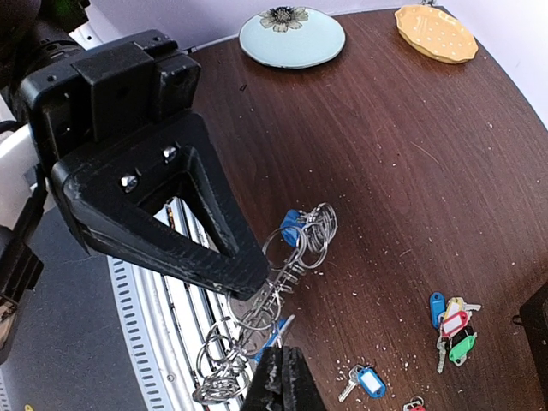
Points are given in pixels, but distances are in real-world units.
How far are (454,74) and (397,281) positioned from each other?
1.394 ft

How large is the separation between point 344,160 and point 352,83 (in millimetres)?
155

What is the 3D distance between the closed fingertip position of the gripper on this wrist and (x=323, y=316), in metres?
0.27

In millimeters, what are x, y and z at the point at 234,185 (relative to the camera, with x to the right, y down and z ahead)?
(-61, -25, 403)

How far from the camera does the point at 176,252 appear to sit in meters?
0.10

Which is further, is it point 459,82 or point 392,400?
point 459,82

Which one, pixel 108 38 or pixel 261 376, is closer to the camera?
pixel 261 376

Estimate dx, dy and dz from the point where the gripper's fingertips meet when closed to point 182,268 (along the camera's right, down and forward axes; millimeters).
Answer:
(-36, -31, 9)

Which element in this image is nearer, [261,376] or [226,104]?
[261,376]

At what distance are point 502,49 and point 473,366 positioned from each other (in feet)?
2.12

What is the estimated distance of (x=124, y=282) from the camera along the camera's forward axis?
35.9 cm

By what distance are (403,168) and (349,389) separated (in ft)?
1.03

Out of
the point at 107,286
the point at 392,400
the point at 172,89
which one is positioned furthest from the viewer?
the point at 107,286

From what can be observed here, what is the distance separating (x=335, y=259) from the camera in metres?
0.36

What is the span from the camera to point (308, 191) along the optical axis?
1.295ft

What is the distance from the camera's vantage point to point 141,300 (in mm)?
350

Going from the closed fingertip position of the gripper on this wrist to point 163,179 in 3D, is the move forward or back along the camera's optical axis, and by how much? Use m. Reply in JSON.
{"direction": "forward", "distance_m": 0.023}

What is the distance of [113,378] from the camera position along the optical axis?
1.020 ft

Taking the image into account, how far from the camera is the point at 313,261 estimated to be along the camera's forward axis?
361mm

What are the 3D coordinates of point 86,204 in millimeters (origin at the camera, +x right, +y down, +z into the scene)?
(-63, 0, 82)

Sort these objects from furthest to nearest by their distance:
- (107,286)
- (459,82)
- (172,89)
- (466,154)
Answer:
(459,82) > (466,154) > (107,286) > (172,89)

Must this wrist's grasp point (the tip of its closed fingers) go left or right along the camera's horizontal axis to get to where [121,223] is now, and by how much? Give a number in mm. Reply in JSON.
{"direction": "left", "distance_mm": 54}

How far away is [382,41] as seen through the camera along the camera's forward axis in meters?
0.50

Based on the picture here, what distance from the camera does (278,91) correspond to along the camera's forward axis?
45.8 cm

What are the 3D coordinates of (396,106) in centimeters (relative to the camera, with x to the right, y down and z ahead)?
(19.6, -16.0, 43.9)

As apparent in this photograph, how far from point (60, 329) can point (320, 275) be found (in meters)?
0.41

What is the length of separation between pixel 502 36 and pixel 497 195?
0.40 metres
